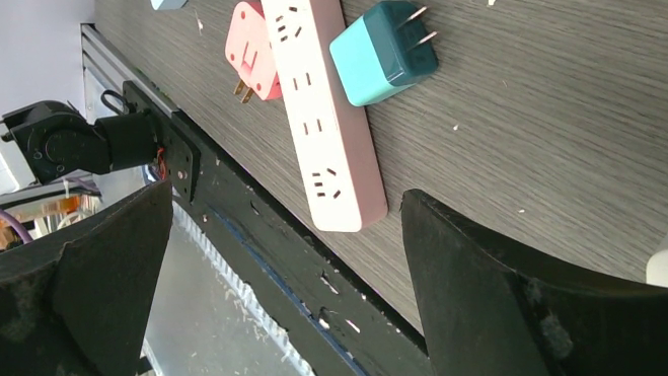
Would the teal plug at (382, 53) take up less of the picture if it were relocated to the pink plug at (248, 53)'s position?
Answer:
yes
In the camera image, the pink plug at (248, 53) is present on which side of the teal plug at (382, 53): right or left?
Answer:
left
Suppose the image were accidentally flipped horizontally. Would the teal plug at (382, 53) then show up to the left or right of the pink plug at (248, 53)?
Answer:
left
